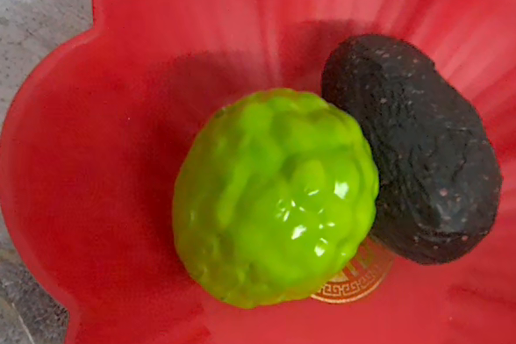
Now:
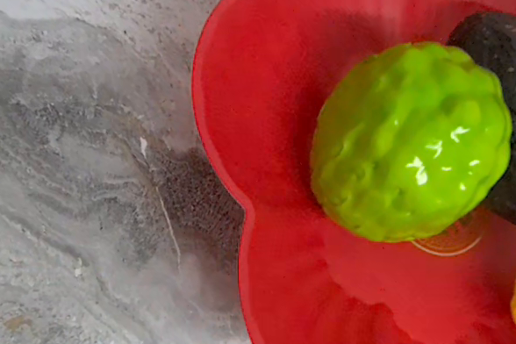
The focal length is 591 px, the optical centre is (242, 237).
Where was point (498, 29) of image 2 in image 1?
[368, 56]
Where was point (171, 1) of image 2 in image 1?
[5, 90]
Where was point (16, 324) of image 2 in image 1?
out of view
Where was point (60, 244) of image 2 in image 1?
out of view
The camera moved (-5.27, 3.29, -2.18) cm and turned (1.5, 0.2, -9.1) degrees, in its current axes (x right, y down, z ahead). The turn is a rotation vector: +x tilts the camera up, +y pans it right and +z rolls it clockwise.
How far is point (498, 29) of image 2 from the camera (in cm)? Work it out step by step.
Same point in image 1: (368, 56)
Lens distortion: small, but non-square pixels can throw off triangulation
Depth ≈ 24.2 cm
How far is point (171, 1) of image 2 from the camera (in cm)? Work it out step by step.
Same point in image 1: (5, 90)
Lens distortion: small, but non-square pixels can throw off triangulation
Depth ≈ 25.0 cm
